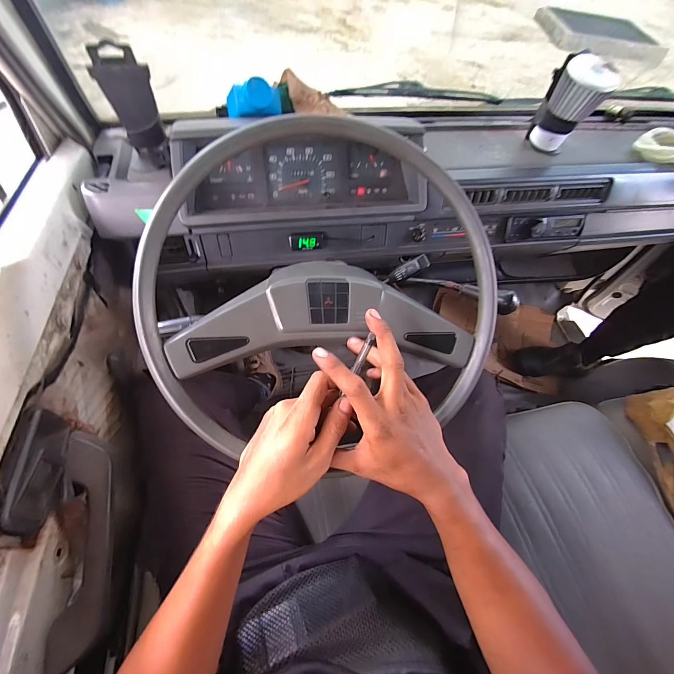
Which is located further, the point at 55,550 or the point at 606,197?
the point at 606,197

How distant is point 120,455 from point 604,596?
0.78 meters

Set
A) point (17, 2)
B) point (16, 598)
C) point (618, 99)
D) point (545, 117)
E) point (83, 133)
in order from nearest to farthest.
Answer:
point (16, 598), point (17, 2), point (83, 133), point (545, 117), point (618, 99)

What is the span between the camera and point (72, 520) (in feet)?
1.23

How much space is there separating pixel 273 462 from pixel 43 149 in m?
0.56

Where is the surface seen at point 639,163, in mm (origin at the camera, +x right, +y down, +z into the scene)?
(590, -338, 621)

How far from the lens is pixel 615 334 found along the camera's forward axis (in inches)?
38.18

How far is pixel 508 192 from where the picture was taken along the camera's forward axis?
560 mm

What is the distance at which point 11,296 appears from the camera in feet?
1.11

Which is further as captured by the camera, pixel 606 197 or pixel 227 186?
pixel 606 197

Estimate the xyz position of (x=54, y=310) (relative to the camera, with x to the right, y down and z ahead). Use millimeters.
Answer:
(-361, -34, 406)

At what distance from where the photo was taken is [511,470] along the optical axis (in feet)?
1.86

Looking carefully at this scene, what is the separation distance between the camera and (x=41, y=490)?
34.8 cm

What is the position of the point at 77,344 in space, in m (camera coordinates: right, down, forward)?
(-0.361, 0.010, 0.443)

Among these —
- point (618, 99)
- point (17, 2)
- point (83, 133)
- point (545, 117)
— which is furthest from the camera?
point (618, 99)

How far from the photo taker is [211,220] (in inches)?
19.07

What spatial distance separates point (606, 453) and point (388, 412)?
583 mm

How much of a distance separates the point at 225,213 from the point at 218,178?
0.291 ft

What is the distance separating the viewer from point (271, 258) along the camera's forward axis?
0.60m

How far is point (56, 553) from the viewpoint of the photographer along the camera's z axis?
0.37m

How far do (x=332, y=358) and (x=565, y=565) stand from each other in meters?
0.55

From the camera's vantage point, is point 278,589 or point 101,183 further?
point 101,183

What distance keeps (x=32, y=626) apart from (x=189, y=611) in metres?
0.20
